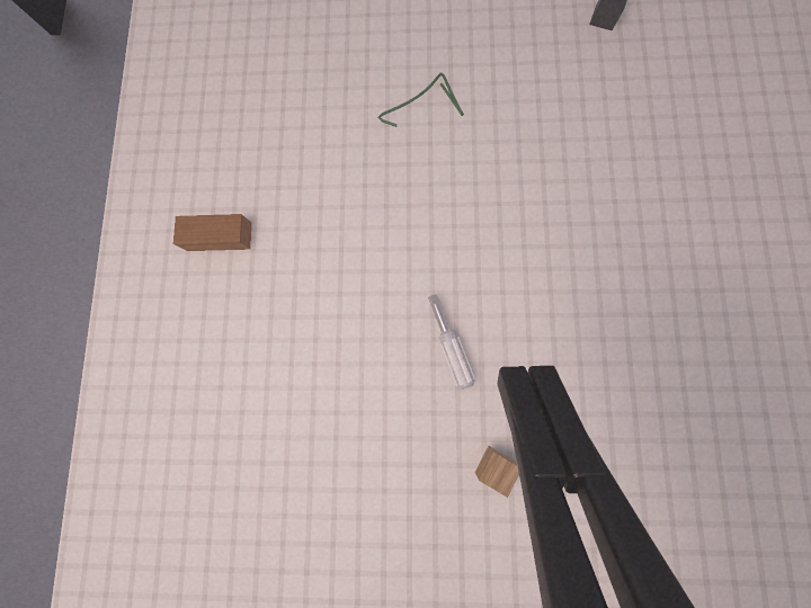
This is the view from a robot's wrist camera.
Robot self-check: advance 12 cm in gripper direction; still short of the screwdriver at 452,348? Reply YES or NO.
YES

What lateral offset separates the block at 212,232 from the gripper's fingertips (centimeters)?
Left: 23.0 cm

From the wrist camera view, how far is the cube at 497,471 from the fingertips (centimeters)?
Approximately 27.7 cm

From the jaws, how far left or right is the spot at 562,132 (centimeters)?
Right: 15.1 cm

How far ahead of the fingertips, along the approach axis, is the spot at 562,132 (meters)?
Approximately 0.380 m

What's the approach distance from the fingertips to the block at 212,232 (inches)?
Approximately 11.7 in

